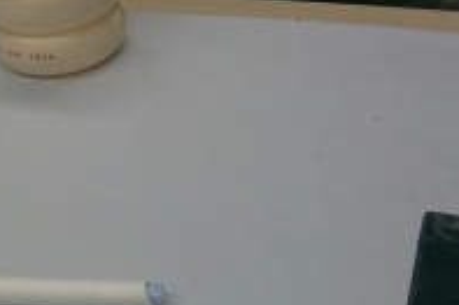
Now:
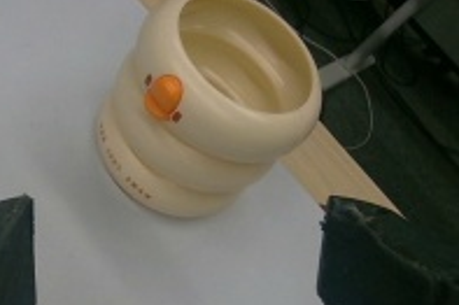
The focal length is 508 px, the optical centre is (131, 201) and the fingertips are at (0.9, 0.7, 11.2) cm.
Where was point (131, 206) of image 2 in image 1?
[52, 82]
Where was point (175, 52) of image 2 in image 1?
out of view
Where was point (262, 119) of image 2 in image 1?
out of view
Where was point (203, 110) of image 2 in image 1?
out of view
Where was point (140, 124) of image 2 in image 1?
[4, 2]
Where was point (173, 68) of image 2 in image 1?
out of view
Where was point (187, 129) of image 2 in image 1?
out of view
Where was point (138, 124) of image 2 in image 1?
[3, 4]
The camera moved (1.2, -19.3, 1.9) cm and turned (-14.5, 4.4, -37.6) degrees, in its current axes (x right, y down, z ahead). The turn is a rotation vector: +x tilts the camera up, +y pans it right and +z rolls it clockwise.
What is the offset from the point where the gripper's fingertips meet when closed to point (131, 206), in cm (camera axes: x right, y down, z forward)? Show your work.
Match in image 1: (52, 82)
Lens distortion: small
Corrected for the turn = (52, 82) rotated by (14.5, -4.4, 37.6) degrees = (148, -99)
Shift in y = -99 − 206 = -305 px
Pixels from centre = -99 − 201 = -300 px
Depth = (focal length × move down − pixels from centre × move ahead) / shift = (508 × (-19.3) − (-300) × 1.9) / (-305) = (-9804.4 − (-570)) / (-305) = -9234.4 / (-305) = 30.3 cm
Right of the camera = (x − centre x) × depth / focal length = (131 − 131) × 30.3 / 508 = 0.0 cm
Down from the camera = (y − centre y) × depth / focal length = (206 − 201) × 30.3 / 508 = 0.3 cm
Offset = (right, down, depth) − fingertips = (0.0, 0.3, 30.3) − (0.9, 0.7, 11.2) = (-0.9, -0.4, 19.1) cm
Between the fingers? no
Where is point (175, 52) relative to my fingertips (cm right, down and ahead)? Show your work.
Match in image 1: out of view, so can't triangulate
Depth ≈ 23.4 cm
Right of the camera = (x − centre x) × depth / focal length = (175 − 131) × 23.4 / 508 = 2.0 cm
Down from the camera = (y − centre y) × depth / focal length = (52 − 201) × 23.4 / 508 = -6.9 cm
Offset = (right, down, depth) − fingertips = (2.0, -6.9, 23.4) − (0.9, 0.7, 11.2) = (1.1, -7.6, 12.2) cm
Between the fingers? no
